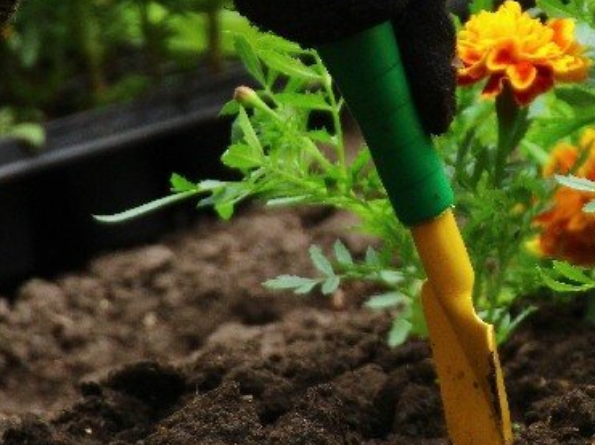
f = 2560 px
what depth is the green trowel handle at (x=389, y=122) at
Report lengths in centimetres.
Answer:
110.0cm
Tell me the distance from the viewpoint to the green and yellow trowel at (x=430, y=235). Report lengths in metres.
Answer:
1.124m
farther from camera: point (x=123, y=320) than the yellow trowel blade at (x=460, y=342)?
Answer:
Yes
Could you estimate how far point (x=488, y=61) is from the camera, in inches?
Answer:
45.7in
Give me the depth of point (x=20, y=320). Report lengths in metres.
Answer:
1.544m
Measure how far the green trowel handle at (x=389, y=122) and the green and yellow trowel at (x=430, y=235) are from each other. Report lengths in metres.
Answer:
0.058m
